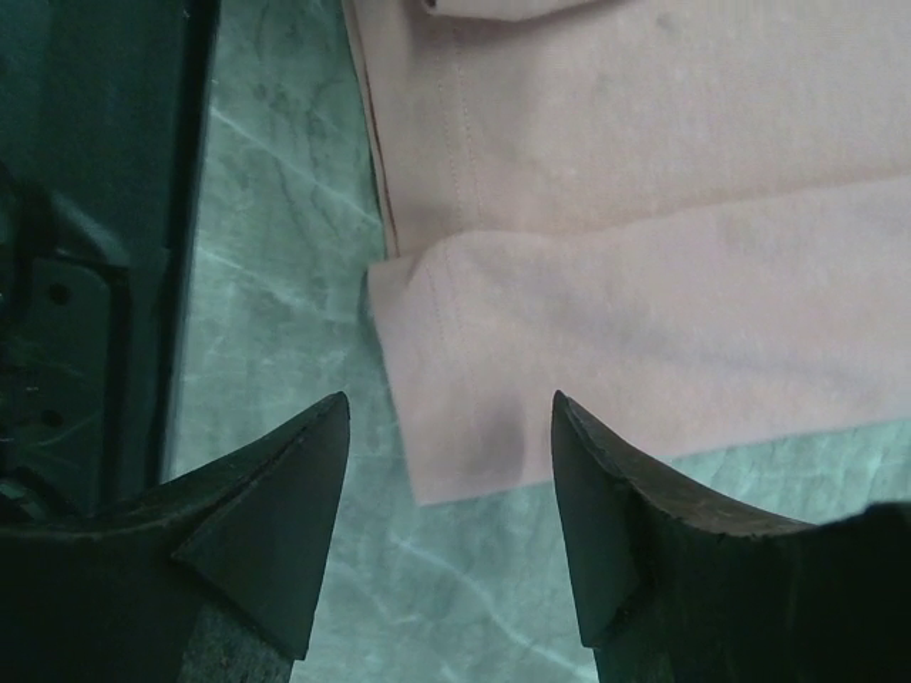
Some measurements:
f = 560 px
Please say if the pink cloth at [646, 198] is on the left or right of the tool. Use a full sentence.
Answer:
To line up with the pink cloth at [646, 198], the gripper must shift right.
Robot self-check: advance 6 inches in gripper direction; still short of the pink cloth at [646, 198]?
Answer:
No
